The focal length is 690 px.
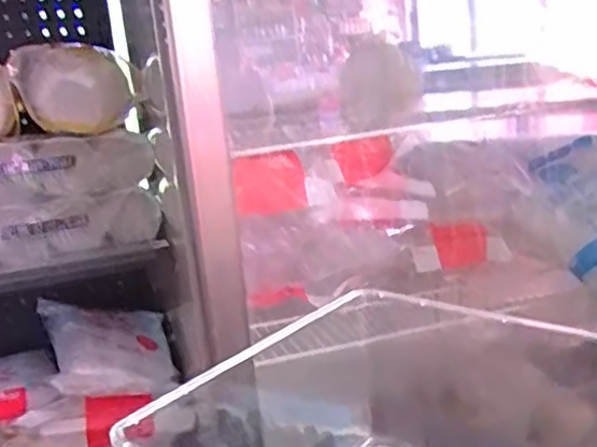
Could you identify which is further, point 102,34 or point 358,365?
point 102,34

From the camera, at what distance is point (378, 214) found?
1013 mm

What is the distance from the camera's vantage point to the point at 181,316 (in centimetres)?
122.6

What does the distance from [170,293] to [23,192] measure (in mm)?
390

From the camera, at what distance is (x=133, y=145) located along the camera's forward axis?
93.9 cm

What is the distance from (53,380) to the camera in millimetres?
913

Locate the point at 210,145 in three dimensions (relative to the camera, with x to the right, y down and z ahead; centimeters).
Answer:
(-8.8, -7.8, 69.6)

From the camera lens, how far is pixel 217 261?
76.1cm

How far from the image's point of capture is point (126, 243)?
908 mm

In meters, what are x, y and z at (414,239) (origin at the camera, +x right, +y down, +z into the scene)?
(0.175, 0.024, 1.044)

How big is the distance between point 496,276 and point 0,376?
2.485 feet

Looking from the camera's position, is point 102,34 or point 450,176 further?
point 102,34

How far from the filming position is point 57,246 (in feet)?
2.911

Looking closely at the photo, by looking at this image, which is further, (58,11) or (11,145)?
(58,11)

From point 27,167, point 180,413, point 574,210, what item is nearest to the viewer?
point 27,167

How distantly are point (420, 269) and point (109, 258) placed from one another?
46.0 centimetres

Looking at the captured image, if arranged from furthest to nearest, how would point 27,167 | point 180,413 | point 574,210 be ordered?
point 574,210
point 180,413
point 27,167

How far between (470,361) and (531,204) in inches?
14.29

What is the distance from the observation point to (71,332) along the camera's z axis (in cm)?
106.9

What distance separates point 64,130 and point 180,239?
0.203 metres

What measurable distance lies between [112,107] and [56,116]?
7.5cm

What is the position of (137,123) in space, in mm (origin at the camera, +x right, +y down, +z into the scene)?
(-222, -139, 966)

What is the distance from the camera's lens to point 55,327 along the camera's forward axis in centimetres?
110.1
